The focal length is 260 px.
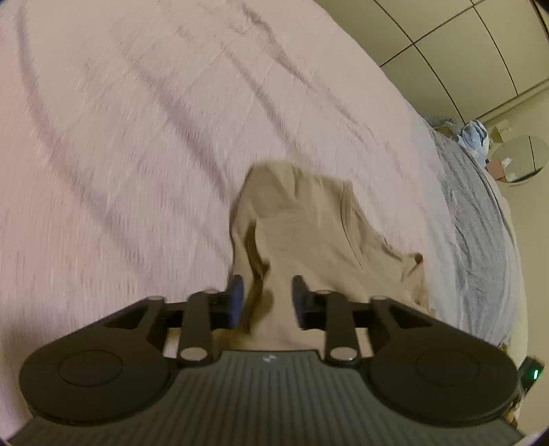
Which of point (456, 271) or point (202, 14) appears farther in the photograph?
point (456, 271)

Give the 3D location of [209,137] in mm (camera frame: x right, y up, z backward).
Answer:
(-55, 75, -216)

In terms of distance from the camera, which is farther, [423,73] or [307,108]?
[423,73]

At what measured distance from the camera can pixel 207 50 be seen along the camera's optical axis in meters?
0.25

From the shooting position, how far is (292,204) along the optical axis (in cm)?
24.5

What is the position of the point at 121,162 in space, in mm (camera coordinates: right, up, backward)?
(-110, 43, -161)

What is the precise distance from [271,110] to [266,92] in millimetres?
29

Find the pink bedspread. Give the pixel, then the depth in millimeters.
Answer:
(120, 137), 165 millimeters

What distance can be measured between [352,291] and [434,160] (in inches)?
28.47

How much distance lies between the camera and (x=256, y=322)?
17.0 centimetres

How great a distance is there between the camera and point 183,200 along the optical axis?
0.605 ft

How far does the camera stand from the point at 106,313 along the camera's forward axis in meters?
0.12

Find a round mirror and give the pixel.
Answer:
[518,160]

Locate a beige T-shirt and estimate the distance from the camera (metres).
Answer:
(309,233), 0.246 metres

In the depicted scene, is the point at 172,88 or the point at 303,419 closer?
the point at 303,419

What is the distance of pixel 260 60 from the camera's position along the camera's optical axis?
0.995 feet

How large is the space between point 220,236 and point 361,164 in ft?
0.88

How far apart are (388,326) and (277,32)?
46.5 centimetres

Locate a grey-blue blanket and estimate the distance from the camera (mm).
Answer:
[480, 233], 655 mm

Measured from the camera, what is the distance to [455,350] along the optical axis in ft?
0.17

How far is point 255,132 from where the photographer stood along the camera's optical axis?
0.25 meters
